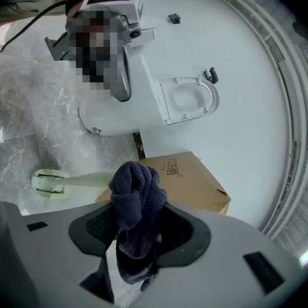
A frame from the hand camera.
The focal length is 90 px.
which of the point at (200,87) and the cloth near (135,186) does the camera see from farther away the point at (200,87)
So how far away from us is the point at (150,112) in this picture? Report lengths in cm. 35.4 cm
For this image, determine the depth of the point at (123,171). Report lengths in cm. 9.0 cm
